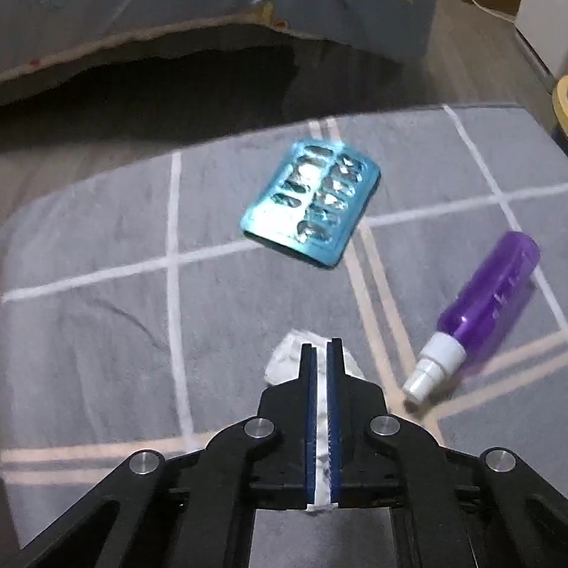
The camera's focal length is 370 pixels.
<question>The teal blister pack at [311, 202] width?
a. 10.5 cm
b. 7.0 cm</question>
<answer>b</answer>
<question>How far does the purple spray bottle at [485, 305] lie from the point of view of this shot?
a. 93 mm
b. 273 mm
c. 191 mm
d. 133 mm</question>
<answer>c</answer>
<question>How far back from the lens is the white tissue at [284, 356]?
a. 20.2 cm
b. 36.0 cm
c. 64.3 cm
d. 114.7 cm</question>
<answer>a</answer>
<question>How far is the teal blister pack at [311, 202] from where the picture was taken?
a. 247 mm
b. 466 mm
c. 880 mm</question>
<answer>a</answer>
